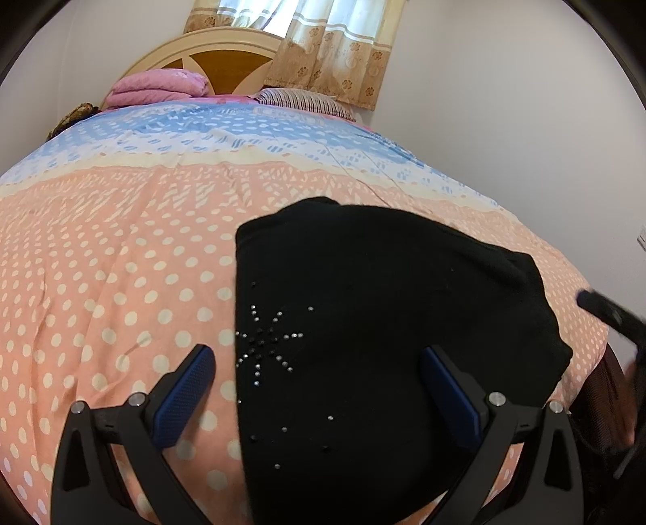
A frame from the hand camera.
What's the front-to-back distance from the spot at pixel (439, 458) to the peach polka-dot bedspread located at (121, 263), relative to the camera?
7.2 centimeters
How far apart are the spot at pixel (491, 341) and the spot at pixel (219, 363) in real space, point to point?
15.0 centimeters
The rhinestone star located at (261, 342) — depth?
9.2 centimeters
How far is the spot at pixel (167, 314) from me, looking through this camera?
12.7 centimeters
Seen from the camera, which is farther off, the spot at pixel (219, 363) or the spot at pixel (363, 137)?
the spot at pixel (363, 137)
